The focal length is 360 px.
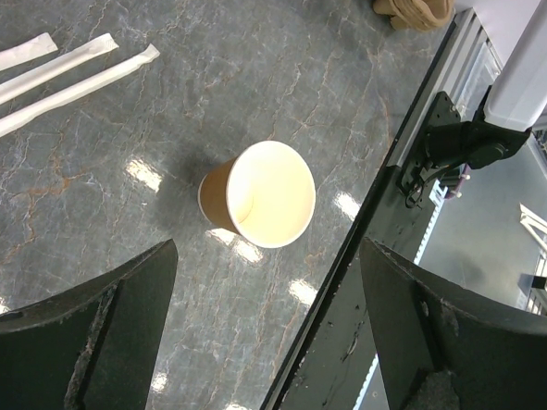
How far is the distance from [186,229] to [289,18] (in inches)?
10.90

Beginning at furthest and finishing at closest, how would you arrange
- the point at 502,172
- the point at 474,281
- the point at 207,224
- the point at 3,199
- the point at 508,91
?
the point at 502,172
the point at 474,281
the point at 508,91
the point at 207,224
the point at 3,199

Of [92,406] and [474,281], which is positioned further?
[474,281]

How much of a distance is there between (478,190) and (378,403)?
41.7 cm

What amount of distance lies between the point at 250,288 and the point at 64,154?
0.222 metres

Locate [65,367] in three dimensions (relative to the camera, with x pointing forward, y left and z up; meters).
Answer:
(0.069, 0.040, -0.032)

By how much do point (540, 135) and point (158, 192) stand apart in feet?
2.848

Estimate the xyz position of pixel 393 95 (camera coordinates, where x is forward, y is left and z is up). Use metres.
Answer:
(0.539, -0.179, 0.163)

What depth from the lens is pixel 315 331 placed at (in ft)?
1.471

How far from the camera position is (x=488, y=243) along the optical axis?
2.250 ft

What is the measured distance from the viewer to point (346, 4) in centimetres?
48.5

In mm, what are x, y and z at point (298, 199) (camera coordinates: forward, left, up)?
(332, -23, 5)

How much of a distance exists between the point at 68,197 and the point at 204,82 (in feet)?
0.557

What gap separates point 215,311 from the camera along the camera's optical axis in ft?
1.219

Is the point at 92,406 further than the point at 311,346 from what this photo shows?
No

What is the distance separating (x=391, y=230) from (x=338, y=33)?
0.282 m

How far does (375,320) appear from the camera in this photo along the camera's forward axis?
0.127 metres

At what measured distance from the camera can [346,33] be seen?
0.483m

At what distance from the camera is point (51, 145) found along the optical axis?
29.1 cm

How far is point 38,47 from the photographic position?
284mm

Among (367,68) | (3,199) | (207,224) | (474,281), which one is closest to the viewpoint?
(3,199)

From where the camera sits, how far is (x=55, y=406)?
0.069 metres

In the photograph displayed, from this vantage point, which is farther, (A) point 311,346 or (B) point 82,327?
(A) point 311,346
